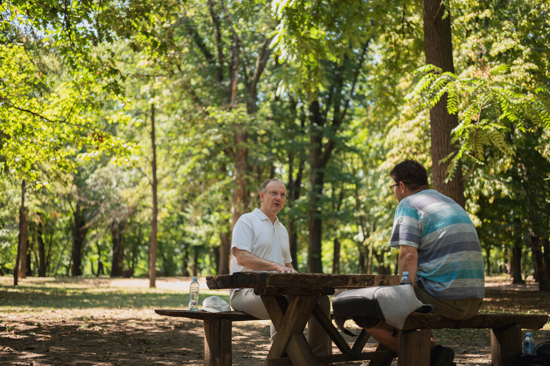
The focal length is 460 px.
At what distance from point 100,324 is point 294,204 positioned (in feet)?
48.5

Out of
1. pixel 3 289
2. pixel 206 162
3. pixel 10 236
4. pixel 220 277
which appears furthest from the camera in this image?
pixel 10 236

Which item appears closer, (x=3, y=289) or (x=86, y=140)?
(x=86, y=140)

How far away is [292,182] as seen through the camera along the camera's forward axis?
27281mm

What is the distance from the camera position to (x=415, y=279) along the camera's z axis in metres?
3.51

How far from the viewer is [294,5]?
28.4 ft

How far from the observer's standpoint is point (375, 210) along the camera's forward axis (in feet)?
67.3

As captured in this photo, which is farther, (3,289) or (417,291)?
(3,289)

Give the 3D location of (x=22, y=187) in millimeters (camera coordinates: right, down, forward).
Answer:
(-9586, 185, 17578)

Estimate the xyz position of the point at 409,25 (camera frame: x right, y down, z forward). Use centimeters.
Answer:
(278, -325, 957)

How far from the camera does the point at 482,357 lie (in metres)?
5.68

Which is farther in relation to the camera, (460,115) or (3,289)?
(3,289)

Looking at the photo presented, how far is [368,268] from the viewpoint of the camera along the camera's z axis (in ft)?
105

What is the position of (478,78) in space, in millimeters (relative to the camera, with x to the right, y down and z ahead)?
(2953, -1519, 6734)

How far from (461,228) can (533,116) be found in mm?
4138

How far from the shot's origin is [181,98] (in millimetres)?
19219

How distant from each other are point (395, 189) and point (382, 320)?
1269 mm

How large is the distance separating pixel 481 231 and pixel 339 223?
987 cm

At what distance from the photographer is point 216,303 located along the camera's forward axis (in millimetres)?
4402

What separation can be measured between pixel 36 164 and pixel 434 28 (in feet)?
34.9

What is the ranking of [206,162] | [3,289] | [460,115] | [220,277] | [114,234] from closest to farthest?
1. [220,277]
2. [460,115]
3. [3,289]
4. [206,162]
5. [114,234]

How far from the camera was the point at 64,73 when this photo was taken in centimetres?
1366

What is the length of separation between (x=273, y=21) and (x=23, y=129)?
10907 mm
